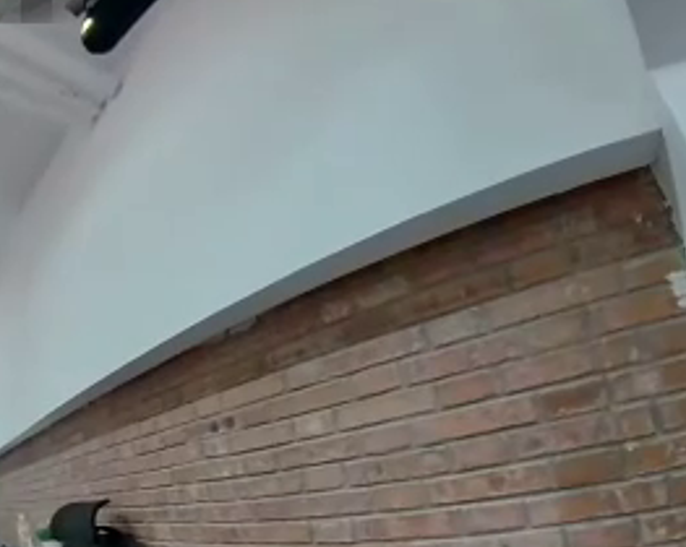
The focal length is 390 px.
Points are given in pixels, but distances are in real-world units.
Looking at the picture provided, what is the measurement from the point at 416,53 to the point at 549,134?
0.32 metres

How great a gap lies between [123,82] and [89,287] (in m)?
0.98

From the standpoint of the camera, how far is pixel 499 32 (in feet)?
2.04

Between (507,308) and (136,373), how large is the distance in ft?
3.64

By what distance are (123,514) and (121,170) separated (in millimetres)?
1221

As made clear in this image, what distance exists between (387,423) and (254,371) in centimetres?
38.3

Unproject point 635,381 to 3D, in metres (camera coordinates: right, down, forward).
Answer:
(0.433, 0.144, 0.465)

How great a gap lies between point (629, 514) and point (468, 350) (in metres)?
0.38

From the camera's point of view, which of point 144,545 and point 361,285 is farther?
point 144,545

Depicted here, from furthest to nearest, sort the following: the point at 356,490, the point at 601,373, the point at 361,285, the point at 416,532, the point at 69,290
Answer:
the point at 69,290 > the point at 361,285 > the point at 356,490 > the point at 416,532 > the point at 601,373

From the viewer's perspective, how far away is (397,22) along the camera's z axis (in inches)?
30.25

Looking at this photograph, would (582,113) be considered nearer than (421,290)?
Yes

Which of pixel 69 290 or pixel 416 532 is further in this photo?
pixel 69 290

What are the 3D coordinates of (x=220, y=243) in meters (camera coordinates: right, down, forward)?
(-0.273, -0.071, 0.896)

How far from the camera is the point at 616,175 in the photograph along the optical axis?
1.853 ft

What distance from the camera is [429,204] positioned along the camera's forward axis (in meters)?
0.61

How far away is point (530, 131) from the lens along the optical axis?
54.2 cm

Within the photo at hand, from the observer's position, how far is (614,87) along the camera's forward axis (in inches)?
19.02

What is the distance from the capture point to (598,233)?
561 millimetres

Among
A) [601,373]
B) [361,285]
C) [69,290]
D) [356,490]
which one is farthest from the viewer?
[69,290]

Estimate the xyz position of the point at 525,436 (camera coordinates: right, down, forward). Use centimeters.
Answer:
(29.0, 25.5, 54.0)

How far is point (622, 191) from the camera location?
554 mm

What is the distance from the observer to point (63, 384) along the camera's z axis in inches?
53.82
